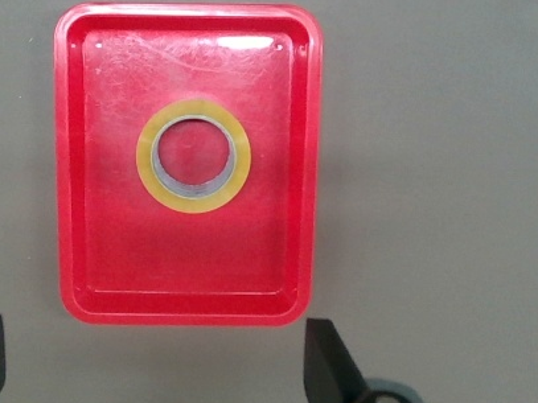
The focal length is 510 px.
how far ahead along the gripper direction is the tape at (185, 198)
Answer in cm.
Approx. 34 cm.
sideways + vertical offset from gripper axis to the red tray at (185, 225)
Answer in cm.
Right by 1 cm, then down by 7 cm.
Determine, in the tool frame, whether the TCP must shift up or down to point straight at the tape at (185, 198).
Down.
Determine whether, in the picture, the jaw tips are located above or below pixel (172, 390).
Above.
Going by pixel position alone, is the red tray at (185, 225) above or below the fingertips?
Above.
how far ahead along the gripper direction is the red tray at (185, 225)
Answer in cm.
Approx. 39 cm.
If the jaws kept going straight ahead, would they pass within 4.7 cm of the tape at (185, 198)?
Yes
